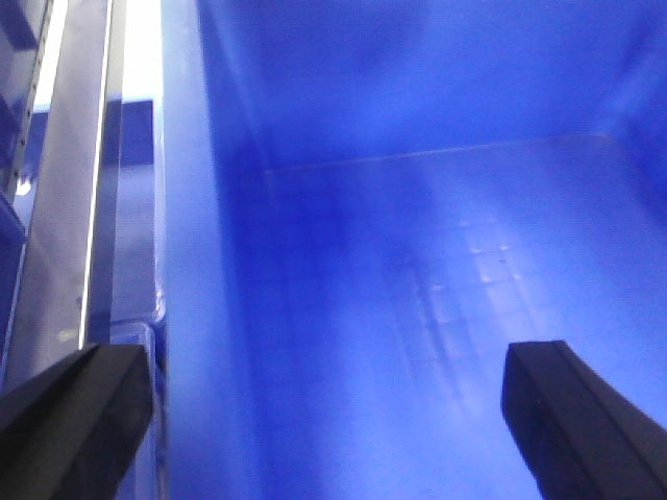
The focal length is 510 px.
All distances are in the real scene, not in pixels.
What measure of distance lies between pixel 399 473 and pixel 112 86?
0.34 meters

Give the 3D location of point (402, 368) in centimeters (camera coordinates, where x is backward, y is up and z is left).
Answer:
(-30.0, -8.3, -4.7)

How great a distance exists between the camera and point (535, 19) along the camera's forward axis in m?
0.29

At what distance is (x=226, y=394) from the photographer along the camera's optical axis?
146 millimetres

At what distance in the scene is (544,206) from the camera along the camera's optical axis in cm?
36.1

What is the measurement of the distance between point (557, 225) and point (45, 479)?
0.34 metres

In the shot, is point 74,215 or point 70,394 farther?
point 74,215

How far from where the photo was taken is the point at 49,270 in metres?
0.31

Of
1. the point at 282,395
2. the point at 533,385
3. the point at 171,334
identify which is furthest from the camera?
the point at 282,395

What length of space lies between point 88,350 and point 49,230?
0.834 feet

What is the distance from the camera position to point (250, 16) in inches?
10.36

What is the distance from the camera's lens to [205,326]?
0.509 feet

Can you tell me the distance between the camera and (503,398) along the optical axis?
111mm

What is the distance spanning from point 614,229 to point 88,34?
1.415ft

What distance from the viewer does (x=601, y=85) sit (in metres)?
0.36

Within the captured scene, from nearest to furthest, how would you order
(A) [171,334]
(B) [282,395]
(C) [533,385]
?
(C) [533,385] < (A) [171,334] < (B) [282,395]

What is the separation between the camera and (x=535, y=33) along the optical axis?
30.6 centimetres

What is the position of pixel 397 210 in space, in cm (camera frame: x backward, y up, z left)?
(-36.0, 1.0, -5.2)

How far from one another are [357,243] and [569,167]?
0.559ft

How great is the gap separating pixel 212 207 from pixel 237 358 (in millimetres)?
50

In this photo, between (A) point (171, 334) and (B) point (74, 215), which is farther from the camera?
(B) point (74, 215)

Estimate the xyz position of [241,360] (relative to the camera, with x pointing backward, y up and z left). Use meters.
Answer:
(-0.157, -0.041, 0.025)
